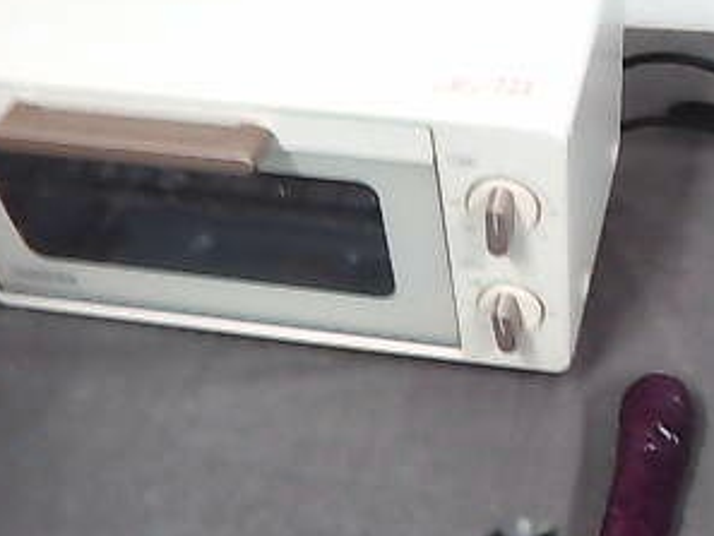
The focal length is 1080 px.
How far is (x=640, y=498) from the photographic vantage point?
536mm

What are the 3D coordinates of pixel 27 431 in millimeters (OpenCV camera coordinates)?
(-192, 98, 675)

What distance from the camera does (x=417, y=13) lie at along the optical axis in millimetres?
563

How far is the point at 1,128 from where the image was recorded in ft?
1.858

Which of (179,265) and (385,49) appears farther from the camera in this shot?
(179,265)

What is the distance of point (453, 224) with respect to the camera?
548 millimetres

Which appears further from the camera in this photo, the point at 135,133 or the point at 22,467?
the point at 22,467

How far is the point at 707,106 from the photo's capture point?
789 millimetres

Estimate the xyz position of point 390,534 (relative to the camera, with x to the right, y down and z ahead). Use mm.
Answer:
(17, 145, 586)

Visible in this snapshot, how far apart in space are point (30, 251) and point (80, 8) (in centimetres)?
15.9

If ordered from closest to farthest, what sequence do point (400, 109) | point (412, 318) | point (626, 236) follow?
point (400, 109) → point (412, 318) → point (626, 236)

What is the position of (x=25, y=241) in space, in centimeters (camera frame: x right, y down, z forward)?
(-19.2, -1.4, 68.1)

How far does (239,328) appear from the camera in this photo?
67.6 centimetres

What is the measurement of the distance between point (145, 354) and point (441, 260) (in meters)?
0.228

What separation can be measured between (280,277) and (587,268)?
18.3 cm

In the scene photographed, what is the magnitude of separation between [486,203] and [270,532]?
0.220 m

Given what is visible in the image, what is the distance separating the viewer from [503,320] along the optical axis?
0.572m

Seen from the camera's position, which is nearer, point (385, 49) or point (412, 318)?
point (385, 49)

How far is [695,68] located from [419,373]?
371 millimetres

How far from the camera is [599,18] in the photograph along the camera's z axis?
0.558 meters

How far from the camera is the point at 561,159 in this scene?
49.4 cm

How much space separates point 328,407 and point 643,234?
24.7 centimetres

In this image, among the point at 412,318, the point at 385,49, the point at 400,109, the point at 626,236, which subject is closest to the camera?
the point at 400,109
